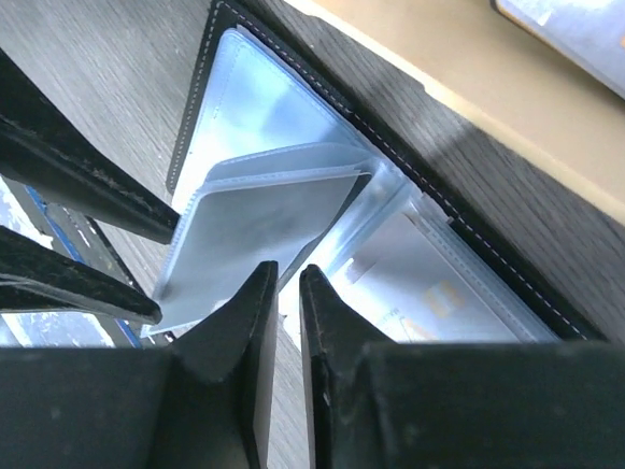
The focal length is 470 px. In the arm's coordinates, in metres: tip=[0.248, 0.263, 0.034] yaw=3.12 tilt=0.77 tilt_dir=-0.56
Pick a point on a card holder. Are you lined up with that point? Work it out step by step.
Card holder: pixel (268, 108)
Going straight down, the gripper lands at: (310, 255)
Gap right in the image ≈ -0.021 m
Gap up in the image ≈ 0.047 m
Image right, in the arm's axes = (cos(yaw), sin(yaw)) = (cos(3.12), sin(3.12)) = (-1.000, 0.022)
Image up, in the arm's axes = (-sin(yaw), cos(yaw)) = (-0.022, -1.000)
Move = gap right * image right + gap up * image up = -0.021 * (-1.000, 0.022) + 0.047 * (-0.022, -1.000) = (0.020, -0.047) m
Target = tip + move = (0.248, 0.263) + (0.020, -0.047) = (0.268, 0.216) m
Length of the move = sqrt(0.020^2 + (-0.047)^2) = 0.051 m
Lined up (within 0.02 m)? 0.051 >= 0.02, so no
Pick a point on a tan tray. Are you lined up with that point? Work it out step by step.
Tan tray: pixel (527, 97)
Going straight down, the gripper lands at: (310, 255)
Gap right in the image ≈ 0.061 m
Gap up in the image ≈ 0.069 m
Image right, in the arm's axes = (cos(yaw), sin(yaw)) = (cos(3.12), sin(3.12)) = (-1.000, 0.022)
Image up, in the arm's axes = (-sin(yaw), cos(yaw)) = (-0.022, -1.000)
Move = gap right * image right + gap up * image up = 0.061 * (-1.000, 0.022) + 0.069 * (-0.022, -1.000) = (-0.063, -0.068) m
Target = tip + move = (0.248, 0.263) + (-0.063, -0.068) = (0.185, 0.195) m
Length of the move = sqrt((-0.063)^2 + (-0.068)^2) = 0.093 m
Lined up (within 0.02 m)? 0.093 >= 0.02, so no
